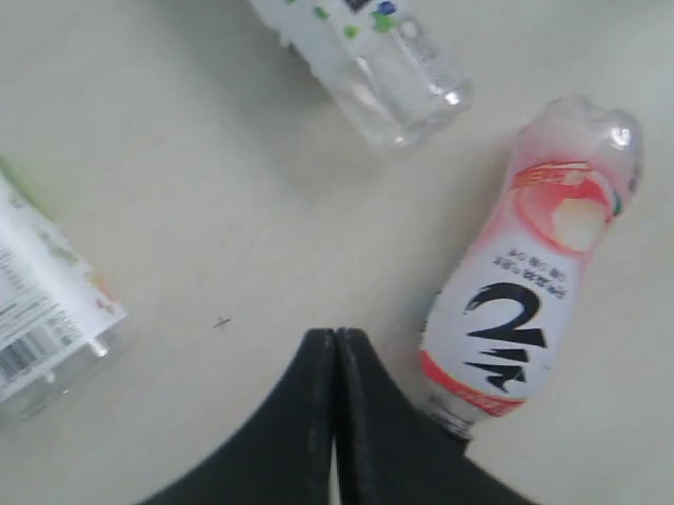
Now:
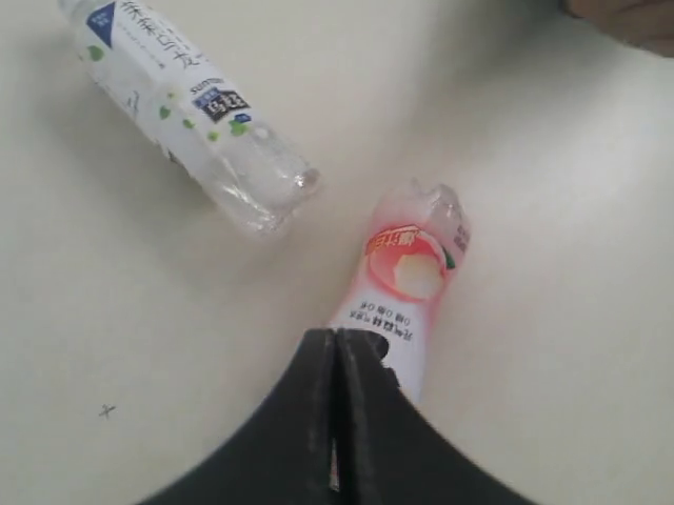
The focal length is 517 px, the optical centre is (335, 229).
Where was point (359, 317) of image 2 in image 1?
[506, 266]
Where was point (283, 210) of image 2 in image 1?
[427, 133]
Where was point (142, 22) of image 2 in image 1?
out of view
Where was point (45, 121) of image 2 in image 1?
out of view
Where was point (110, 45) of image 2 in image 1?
out of view
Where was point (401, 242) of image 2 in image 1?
[566, 182]
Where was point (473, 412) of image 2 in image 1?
[595, 359]
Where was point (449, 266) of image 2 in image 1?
[616, 212]
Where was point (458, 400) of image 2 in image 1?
[582, 345]
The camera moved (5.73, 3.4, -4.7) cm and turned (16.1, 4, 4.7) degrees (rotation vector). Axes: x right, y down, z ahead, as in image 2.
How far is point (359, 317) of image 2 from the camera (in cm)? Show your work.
Match in image 1: (506, 266)
Lens distortion: small
Without the rotation = (506, 266) rotated by (-16.1, -4, -4.7) degrees = (484, 403)
Parallax in x = 484 - 359 = 125 px
Pixels from centre = 484 - 335 = 149 px
Depth = (focal length × move right - pixels from centre × move ahead) / parallax = (517 × 5.73 - 149 × (-4.7)) / 125 = (2962.41 - (-700.3)) / 125 = 3662.71 / 125 = 29.3 cm
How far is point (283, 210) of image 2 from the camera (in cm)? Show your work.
Match in image 1: (427, 133)
Lens distortion: small
Without the rotation = (427, 133) rotated by (-16.1, -4, -4.7) degrees = (387, 274)
Parallax in x = 387 - 283 = 104 px
Pixels from centre = 387 - 335 = 52 px
Depth = (focal length × move right - pixels from centre × move ahead) / parallax = (517 × 5.73 - 52 × (-4.7)) / 104 = (2962.41 - (-244.4)) / 104 = 3206.81 / 104 = 30.8 cm
